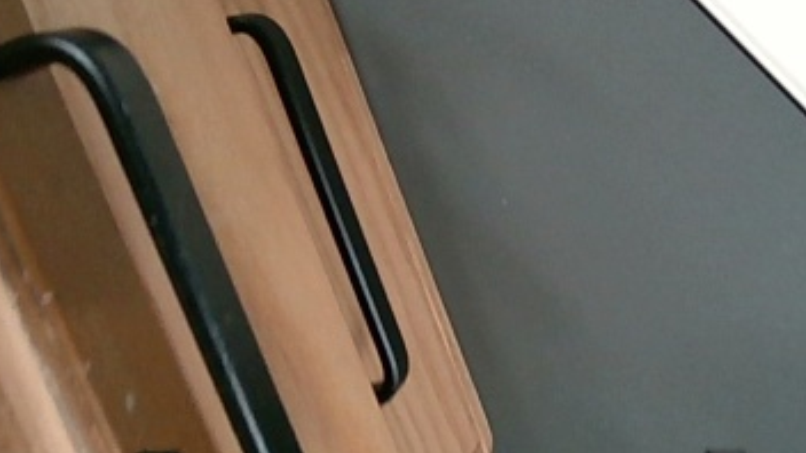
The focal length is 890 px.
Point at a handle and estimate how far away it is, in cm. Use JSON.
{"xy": [262, 28], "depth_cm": 34.1}
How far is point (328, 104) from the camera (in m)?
0.430
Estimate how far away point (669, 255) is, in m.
0.457
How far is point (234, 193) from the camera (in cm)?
27.9
